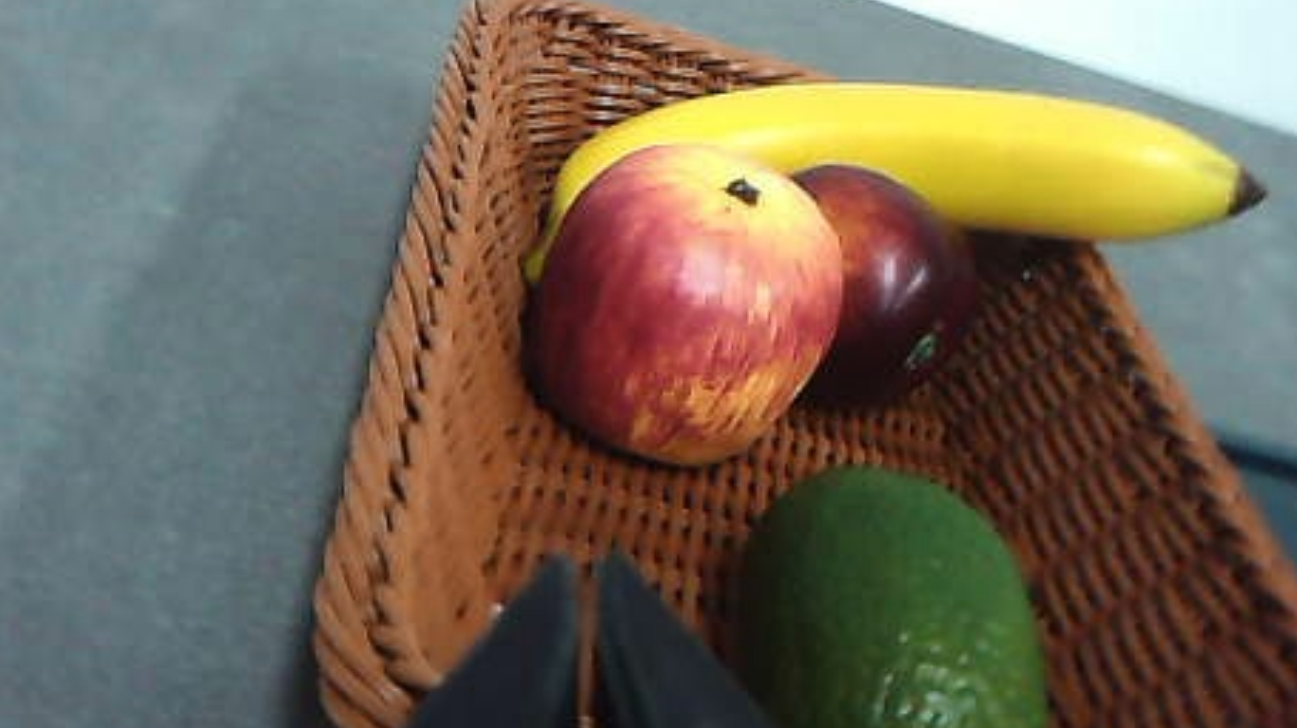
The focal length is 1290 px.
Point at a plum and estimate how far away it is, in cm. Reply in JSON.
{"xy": [900, 280], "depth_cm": 33.5}
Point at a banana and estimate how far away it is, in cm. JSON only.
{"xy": [922, 154], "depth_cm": 36.9}
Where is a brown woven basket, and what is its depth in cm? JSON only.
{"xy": [419, 456], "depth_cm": 21.6}
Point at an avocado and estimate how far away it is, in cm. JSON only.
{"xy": [900, 655], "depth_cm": 21.8}
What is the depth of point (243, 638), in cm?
24.9
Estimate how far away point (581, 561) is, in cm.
28.5
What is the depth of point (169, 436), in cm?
28.5
